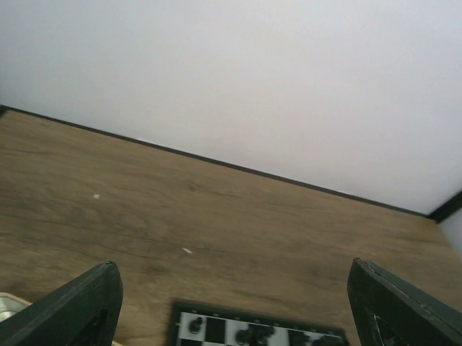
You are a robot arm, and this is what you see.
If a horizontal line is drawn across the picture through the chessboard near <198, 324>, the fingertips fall above it.
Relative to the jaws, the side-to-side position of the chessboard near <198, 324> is 5 centimetres left.
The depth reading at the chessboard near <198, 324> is 38 centimetres.
